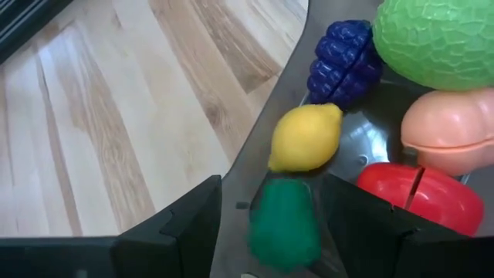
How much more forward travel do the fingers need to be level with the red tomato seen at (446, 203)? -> It's 0.008m.
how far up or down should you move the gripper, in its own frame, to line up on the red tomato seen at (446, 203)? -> It's 0.016m down.
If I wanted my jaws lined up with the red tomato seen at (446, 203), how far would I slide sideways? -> My estimate is 0.087m right.
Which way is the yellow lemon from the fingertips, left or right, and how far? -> About 0.028m right.
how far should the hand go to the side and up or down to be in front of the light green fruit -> Translate 0.081m right and 0.062m up.
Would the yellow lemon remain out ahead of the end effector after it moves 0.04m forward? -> yes
